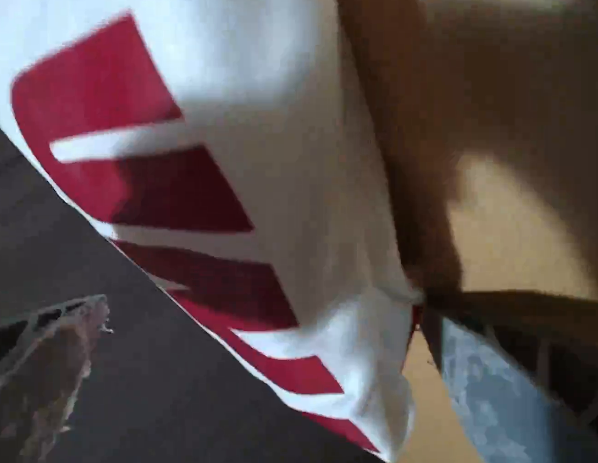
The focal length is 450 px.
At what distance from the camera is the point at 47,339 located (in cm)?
8.6

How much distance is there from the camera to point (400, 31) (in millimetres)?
72

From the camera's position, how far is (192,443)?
1289 millimetres

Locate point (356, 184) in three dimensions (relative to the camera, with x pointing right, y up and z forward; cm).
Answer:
(1.0, 0.8, 8.0)

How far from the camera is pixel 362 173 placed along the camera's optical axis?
0.083 meters

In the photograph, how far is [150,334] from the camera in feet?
3.589

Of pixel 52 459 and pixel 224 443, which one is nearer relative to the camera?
pixel 52 459

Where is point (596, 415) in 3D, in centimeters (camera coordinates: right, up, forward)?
(4.4, -2.8, 6.3)

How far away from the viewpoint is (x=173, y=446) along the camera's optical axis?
124.9cm

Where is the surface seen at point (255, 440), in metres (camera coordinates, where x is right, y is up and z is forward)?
(-0.136, -0.674, 1.440)

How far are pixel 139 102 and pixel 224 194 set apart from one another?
0.065 ft

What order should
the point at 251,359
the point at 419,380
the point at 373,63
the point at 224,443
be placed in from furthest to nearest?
the point at 224,443, the point at 419,380, the point at 251,359, the point at 373,63

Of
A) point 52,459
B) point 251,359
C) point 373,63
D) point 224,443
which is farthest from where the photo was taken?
point 224,443

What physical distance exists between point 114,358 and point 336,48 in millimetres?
1139

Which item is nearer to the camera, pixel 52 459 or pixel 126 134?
pixel 126 134

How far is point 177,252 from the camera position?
0.088m

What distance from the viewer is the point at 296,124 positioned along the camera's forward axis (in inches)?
2.49

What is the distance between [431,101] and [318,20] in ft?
0.091

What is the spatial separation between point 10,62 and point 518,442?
0.400 feet

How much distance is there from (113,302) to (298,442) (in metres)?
0.909

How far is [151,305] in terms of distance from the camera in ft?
3.519

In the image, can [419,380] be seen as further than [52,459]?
No

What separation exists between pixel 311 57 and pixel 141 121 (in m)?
0.029
